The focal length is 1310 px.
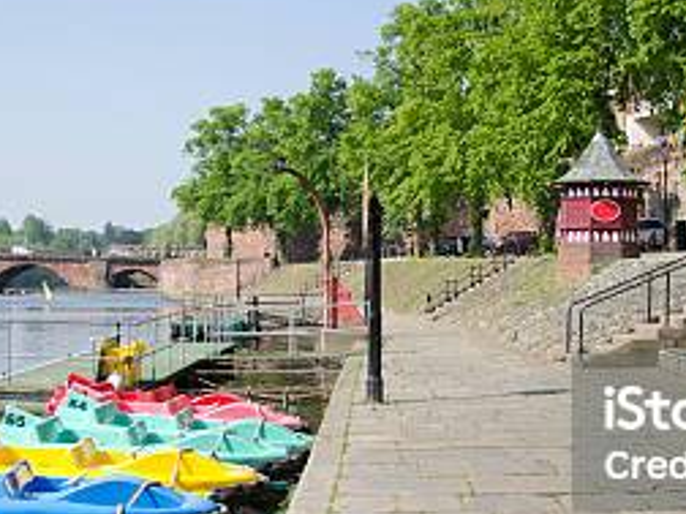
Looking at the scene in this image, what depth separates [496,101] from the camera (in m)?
41.9

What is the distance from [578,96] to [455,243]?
35.3 m

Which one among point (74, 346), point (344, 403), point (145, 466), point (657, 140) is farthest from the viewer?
point (657, 140)

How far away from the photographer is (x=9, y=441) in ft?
58.1

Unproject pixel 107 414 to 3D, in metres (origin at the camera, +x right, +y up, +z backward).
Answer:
(-3.48, -2.34, -19.71)

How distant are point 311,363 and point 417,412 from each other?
21.7 m

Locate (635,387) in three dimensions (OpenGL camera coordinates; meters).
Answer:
(3.86, -1.73, -17.14)

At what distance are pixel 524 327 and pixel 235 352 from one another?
1315cm

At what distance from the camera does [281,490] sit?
17397 mm

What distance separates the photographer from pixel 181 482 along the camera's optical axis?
611 inches

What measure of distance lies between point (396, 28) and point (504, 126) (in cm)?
2345

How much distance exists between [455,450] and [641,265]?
1703 cm

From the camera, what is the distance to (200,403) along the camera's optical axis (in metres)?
21.8

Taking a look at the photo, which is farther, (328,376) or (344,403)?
(328,376)

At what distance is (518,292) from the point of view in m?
35.6

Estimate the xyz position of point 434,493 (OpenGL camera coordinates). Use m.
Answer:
(0.75, -1.93, -10.69)

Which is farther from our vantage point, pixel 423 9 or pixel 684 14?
pixel 423 9

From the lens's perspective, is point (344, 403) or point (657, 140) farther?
point (657, 140)

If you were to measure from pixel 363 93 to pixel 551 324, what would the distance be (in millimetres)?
38440

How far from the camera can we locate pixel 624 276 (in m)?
29.1

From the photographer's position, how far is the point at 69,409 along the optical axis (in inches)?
791

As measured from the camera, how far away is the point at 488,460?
12.5 metres

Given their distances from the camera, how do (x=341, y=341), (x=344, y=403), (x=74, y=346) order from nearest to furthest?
(x=344, y=403) → (x=341, y=341) → (x=74, y=346)
